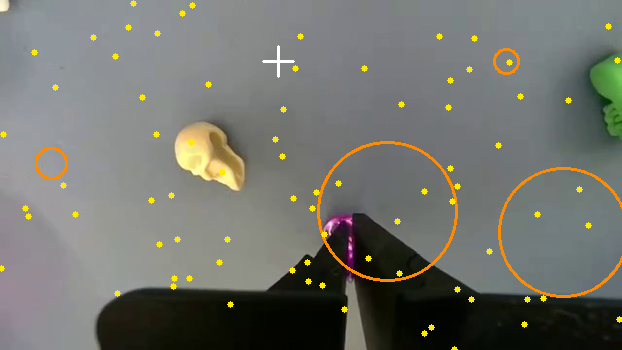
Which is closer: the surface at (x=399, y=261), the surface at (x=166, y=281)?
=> The surface at (x=399, y=261)
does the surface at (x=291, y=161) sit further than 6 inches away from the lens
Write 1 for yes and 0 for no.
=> 0
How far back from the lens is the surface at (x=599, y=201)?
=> Approximately 4.2 inches
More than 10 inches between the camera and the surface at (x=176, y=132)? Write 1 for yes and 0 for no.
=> 0
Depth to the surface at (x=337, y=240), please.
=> Approximately 3.3 inches
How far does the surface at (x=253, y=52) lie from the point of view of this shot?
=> Approximately 3.7 inches
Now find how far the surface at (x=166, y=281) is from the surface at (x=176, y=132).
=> Approximately 2.6 inches
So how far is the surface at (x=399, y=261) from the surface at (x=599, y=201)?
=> Approximately 3.4 inches
